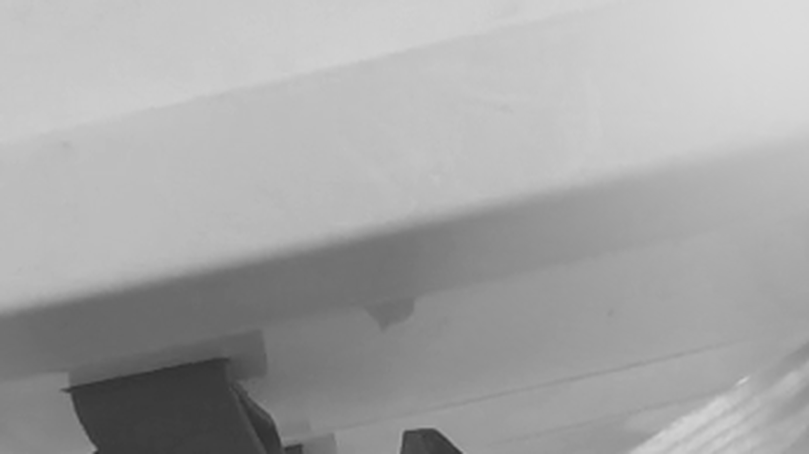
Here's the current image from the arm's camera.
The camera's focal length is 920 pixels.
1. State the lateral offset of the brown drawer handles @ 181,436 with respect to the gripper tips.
left 0.4 inches
